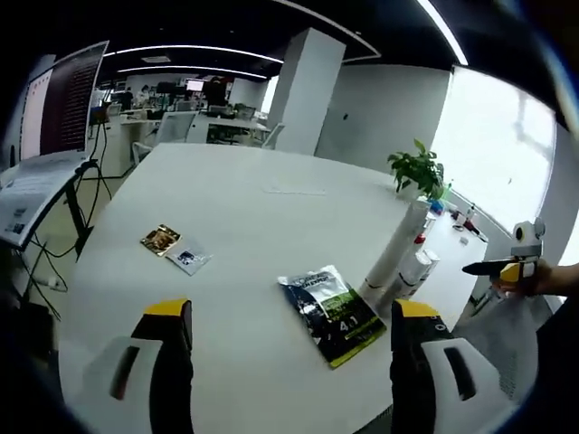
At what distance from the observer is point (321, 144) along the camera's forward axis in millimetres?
3746

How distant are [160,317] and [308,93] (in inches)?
122.77

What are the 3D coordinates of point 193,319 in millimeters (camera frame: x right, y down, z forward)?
(-127, 130, 193)

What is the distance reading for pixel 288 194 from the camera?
0.593m

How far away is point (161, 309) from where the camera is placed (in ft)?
0.256

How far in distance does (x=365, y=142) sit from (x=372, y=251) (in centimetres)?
291.7

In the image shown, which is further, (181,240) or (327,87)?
(327,87)

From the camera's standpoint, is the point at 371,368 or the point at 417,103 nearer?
the point at 371,368

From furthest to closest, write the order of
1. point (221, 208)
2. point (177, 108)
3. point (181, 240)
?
1. point (177, 108)
2. point (221, 208)
3. point (181, 240)

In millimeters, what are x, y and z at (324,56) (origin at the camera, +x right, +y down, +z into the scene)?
(481, -2498, 2174)

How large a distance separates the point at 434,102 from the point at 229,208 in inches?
113.96

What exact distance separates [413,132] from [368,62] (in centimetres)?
178.1

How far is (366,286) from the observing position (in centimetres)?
28.6

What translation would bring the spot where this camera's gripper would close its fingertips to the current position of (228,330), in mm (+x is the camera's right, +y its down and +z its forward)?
(-78, 90, 73)

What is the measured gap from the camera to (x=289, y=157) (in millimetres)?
1037

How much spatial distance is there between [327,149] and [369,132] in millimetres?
1024

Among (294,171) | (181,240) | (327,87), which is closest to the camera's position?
(181,240)

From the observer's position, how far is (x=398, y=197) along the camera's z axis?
98.2cm

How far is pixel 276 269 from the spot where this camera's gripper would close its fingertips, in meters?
0.195

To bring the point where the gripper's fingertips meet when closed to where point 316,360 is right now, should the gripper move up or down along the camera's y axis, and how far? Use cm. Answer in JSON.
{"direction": "down", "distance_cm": 12.7}

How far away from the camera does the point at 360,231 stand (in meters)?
0.504

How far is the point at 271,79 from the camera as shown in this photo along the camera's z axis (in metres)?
5.081

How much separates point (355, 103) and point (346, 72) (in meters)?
0.905

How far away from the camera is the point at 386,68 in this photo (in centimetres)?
223.5

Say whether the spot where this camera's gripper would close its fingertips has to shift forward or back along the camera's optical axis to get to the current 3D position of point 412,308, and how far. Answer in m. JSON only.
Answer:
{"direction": "back", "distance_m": 0.046}

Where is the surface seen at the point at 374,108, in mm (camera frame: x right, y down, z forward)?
(1352, -1793, 2605)

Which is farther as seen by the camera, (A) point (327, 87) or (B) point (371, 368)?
(A) point (327, 87)
